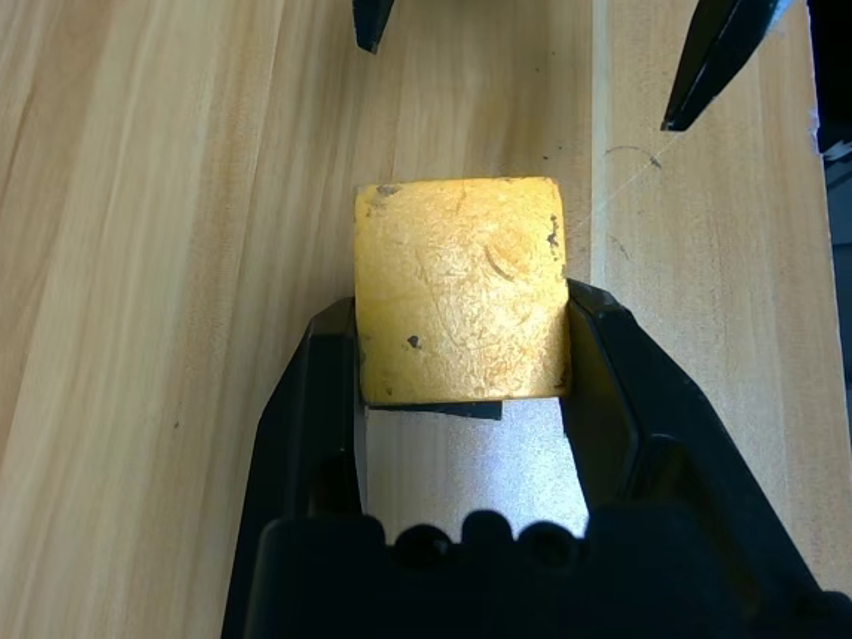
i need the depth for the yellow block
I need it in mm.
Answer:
110
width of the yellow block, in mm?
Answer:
39
